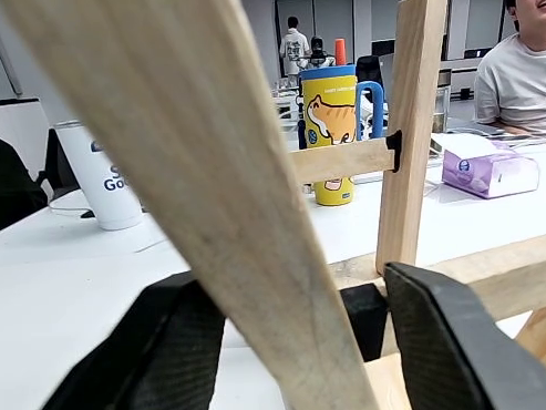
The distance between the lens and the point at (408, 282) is 7.7 centimeters.
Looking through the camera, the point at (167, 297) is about 7.1 centimeters away.
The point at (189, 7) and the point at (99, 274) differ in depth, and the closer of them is the point at (189, 7).
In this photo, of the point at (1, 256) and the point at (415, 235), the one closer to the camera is the point at (415, 235).
